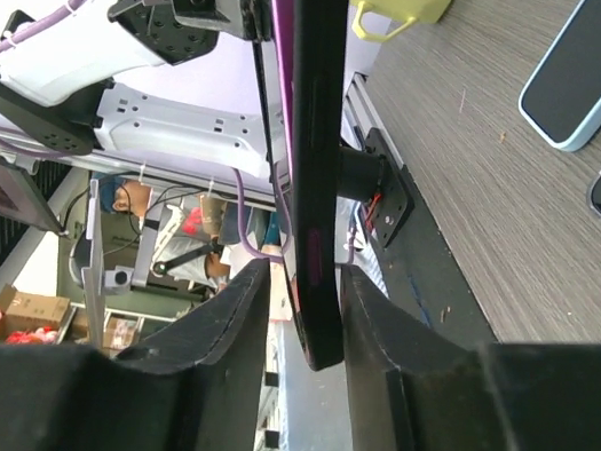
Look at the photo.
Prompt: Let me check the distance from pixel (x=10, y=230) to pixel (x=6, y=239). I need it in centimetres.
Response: Approx. 11 cm

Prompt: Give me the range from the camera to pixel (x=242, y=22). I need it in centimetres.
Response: Approx. 13 cm

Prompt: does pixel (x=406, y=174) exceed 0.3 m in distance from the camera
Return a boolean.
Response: True

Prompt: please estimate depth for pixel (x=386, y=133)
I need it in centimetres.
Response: Approx. 60 cm

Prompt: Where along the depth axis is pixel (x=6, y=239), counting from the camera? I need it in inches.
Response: Approx. 184 in

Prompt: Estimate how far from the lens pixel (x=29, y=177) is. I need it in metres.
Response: Approx. 0.75 m

